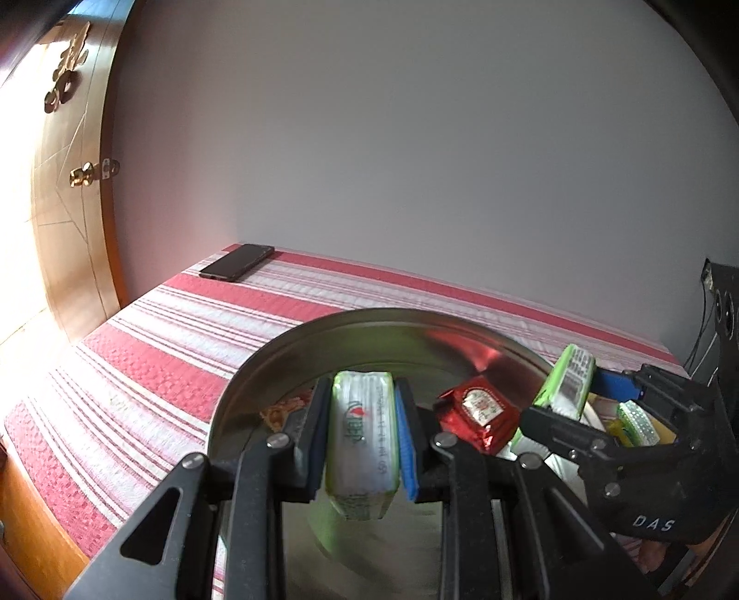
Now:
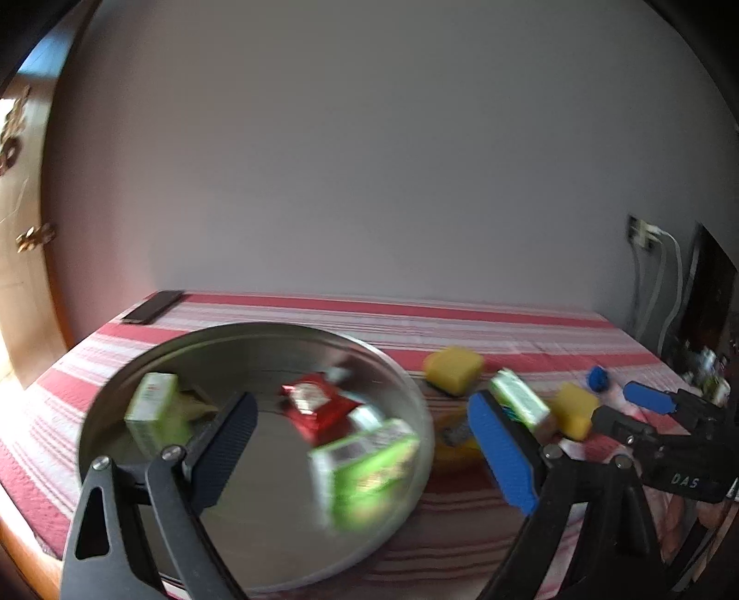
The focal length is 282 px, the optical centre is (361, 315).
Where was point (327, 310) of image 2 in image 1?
[445, 296]
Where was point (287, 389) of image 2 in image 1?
[456, 394]
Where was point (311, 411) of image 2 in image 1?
[484, 423]
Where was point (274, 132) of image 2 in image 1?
[407, 94]
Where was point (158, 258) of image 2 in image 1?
[245, 207]
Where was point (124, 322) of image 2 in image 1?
[202, 276]
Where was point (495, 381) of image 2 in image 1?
[621, 405]
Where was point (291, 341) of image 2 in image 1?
[456, 337]
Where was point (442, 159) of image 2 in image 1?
[571, 165]
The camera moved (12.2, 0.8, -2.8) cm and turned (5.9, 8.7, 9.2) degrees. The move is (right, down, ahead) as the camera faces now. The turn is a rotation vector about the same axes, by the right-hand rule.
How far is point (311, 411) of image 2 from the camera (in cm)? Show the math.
In image 1: (484, 423)
Lens distortion: too large to triangulate
Depth ≈ 22.0 cm
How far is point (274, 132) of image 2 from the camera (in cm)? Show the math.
In image 1: (407, 94)
Lens distortion: too large to triangulate
Depth ≈ 42.1 cm
